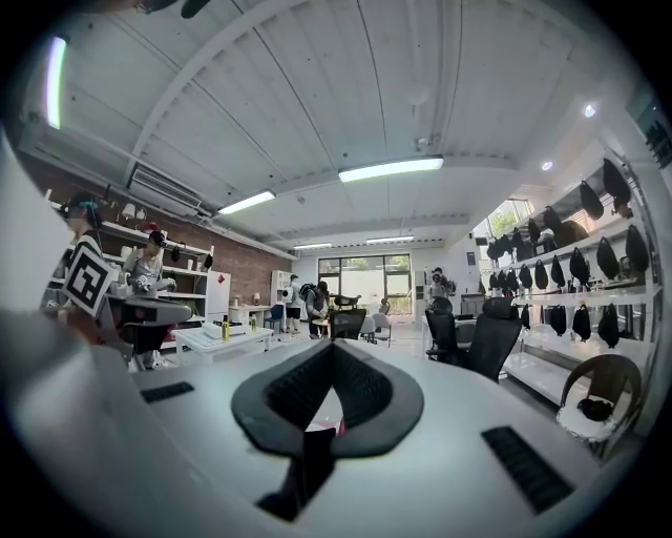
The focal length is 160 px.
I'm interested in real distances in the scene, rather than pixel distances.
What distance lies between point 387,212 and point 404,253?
6.087ft

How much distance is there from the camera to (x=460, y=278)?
4.01 metres

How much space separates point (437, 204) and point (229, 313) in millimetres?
5261

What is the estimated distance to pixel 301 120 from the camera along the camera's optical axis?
50.82 inches

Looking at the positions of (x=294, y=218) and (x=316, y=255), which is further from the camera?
(x=316, y=255)

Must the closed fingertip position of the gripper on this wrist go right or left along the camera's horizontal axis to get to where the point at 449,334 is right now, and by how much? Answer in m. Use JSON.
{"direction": "right", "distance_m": 1.019}

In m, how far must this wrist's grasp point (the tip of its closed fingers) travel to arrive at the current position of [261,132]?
2.14

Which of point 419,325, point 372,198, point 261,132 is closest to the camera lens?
point 261,132

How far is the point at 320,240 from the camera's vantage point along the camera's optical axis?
15.302ft

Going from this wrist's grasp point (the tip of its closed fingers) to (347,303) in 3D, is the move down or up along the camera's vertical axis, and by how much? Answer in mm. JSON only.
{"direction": "down", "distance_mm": 420}

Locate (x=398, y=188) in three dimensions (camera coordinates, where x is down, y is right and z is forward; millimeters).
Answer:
(-1224, 1051, 2388)

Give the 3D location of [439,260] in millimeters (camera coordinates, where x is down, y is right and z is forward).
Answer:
(-64, 3158, 4284)

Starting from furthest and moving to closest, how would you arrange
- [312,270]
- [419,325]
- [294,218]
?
[312,270] > [419,325] > [294,218]

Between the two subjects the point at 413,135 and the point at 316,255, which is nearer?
the point at 413,135

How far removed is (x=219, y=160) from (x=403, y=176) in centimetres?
264.2

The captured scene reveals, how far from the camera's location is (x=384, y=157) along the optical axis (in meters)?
1.78

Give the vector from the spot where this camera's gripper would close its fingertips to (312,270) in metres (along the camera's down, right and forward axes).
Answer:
(0.223, -0.750, 5.068)

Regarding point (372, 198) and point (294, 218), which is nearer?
point (372, 198)

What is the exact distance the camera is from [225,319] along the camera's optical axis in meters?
1.07

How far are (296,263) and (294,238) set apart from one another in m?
1.30

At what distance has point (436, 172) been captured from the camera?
75.03 inches

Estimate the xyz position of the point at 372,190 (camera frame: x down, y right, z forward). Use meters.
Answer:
(-1.208, 0.625, 2.500)

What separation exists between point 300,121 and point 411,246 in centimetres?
433.7

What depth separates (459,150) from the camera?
1.44 meters

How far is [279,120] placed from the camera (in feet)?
4.15

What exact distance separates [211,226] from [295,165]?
244.9 centimetres

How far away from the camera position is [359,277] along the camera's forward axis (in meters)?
4.83
